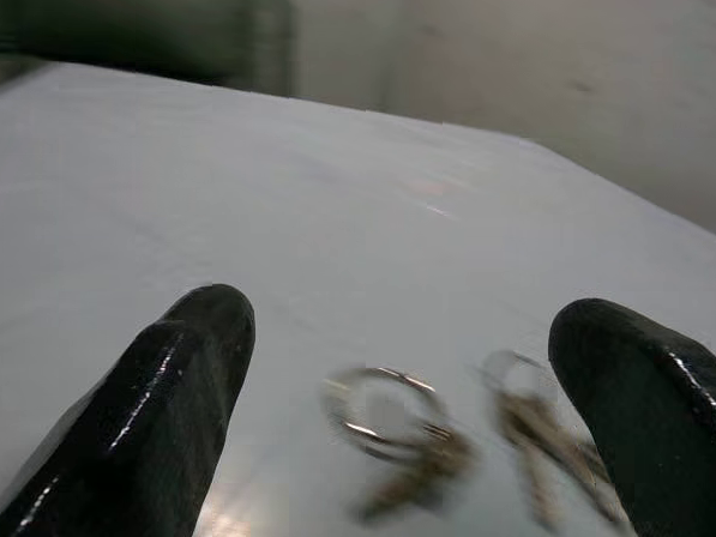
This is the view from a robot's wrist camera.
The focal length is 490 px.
Q: Given 9 centimetres, is point (395, 364) nearer the camera than that?
a. Yes
b. No
A: b
Q: Given 10 centimetres, is point (644, 397) nearer the camera than that?
a. No
b. Yes
A: b
Q: Given 30 centimetres, is point (461, 146) nearer the camera than that?
a. No
b. Yes
A: a
Q: Given 20 centimetres, is point (292, 435) nearer the camera than that?
a. Yes
b. No
A: a
Q: Given 70 centimetres, is point (98, 187) nearer the camera than that?
a. No
b. Yes
A: b
